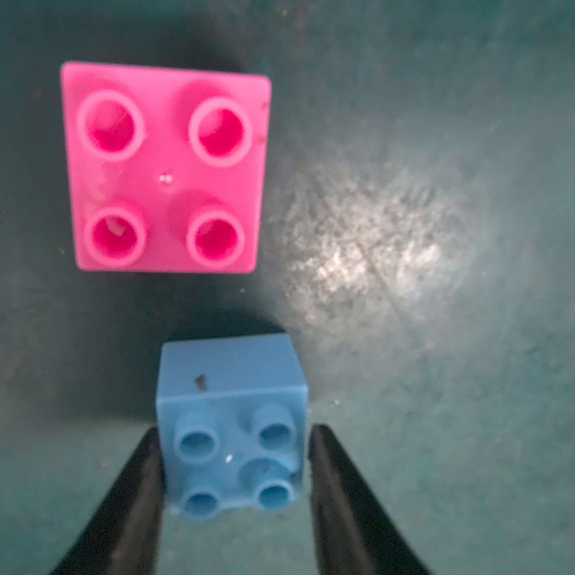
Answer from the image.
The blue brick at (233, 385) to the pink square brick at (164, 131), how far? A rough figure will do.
Around 2 inches
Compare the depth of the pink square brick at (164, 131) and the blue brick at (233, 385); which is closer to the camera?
The pink square brick
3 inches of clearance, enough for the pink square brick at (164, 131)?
Yes
